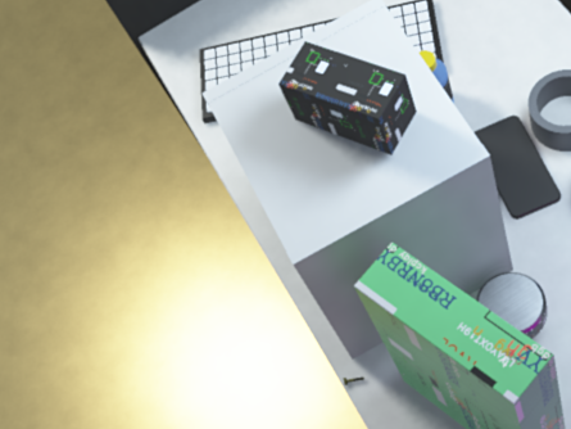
Compare the depth of the box at (348, 96) and pixel (280, 375). Which is farther?
=> pixel (280, 375)
Verify: pixel (71, 339) has smaller depth from the camera than pixel (4, 18). Return a boolean.
=> true
Would you say pixel (277, 44) or pixel (538, 302) is farther from the camera?
=> pixel (277, 44)
Camera distance of pixel (232, 141)?
=> approximately 4.0 ft
Camera-to-pixel (275, 43) range?
=> approximately 5.3 ft
Between pixel (71, 339) and the box at (348, 96), what's the distance?
=> approximately 4.4 ft
